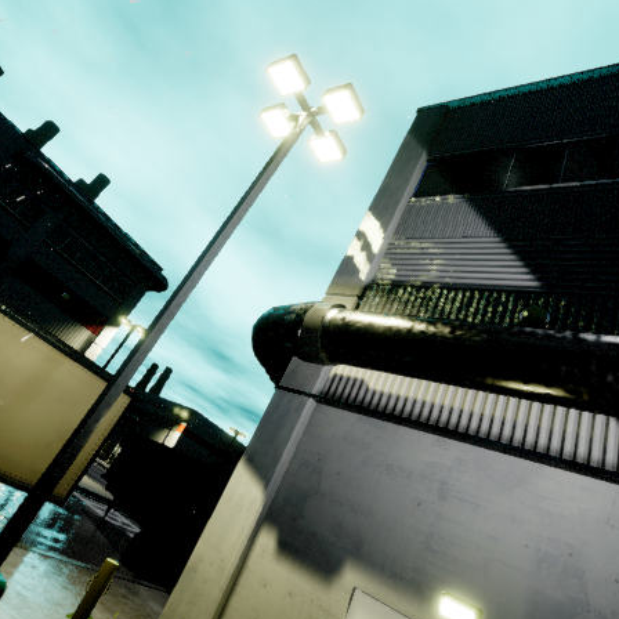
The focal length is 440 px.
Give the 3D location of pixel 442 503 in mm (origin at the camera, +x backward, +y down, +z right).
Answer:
(-6899, 2864, 1999)

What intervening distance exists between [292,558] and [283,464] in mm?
1513

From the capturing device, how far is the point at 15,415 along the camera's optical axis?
9.37 meters

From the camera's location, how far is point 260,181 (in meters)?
8.18

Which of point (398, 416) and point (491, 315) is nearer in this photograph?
point (398, 416)

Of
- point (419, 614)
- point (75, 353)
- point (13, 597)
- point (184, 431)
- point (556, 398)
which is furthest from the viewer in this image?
point (184, 431)

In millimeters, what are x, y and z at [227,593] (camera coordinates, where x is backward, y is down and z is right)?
(-7654, 4595, -1338)

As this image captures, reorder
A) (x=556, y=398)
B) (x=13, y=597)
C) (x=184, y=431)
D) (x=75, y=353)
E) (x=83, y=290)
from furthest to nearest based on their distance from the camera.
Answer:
(x=184, y=431), (x=83, y=290), (x=75, y=353), (x=13, y=597), (x=556, y=398)

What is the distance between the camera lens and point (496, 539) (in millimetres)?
6309

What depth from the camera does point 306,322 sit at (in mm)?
8230

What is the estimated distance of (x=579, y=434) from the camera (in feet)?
21.4

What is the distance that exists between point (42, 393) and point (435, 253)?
9176 mm

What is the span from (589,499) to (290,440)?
15.7ft

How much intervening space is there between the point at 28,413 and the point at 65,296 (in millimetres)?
22934

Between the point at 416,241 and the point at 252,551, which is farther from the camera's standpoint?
the point at 416,241

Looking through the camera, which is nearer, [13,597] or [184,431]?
[13,597]

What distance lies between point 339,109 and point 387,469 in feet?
22.4

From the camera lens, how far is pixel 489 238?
947 centimetres

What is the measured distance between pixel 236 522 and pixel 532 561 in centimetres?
470

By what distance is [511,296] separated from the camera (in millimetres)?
8372

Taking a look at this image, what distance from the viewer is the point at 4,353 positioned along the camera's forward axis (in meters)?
9.08

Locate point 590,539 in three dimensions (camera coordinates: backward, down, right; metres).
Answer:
(-5.83, 2.85, 3.52)

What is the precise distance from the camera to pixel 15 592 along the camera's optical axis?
24.9 ft
